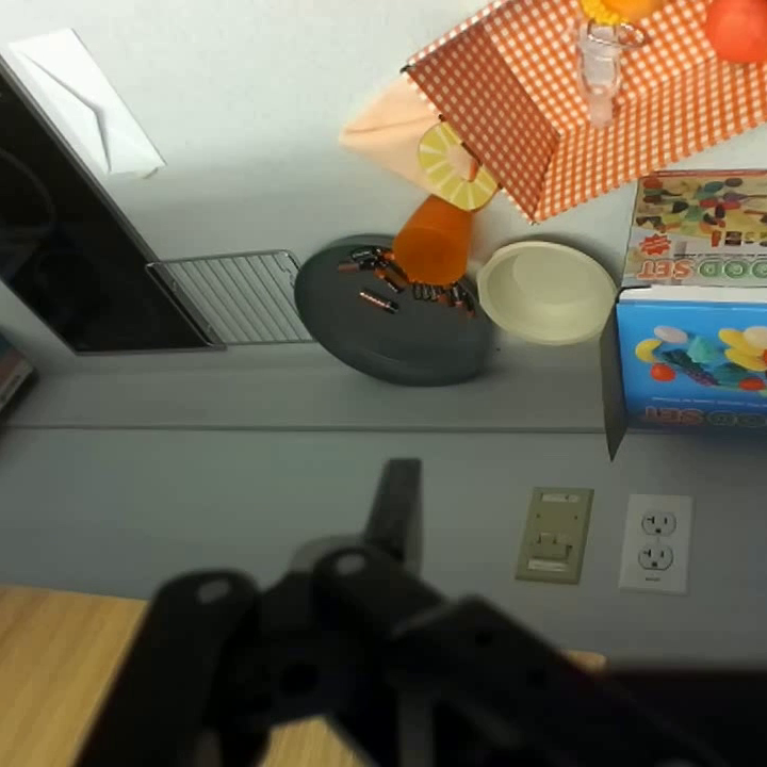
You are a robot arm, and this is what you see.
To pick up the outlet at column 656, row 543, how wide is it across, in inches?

Roughly 2.7 inches.

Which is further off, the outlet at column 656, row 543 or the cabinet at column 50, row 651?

The outlet.

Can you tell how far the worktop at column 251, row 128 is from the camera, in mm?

Roughly 851 millimeters.

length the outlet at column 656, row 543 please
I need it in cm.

Roughly 10.7 centimeters.

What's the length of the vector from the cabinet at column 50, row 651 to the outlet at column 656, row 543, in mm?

Roughly 563 millimeters.

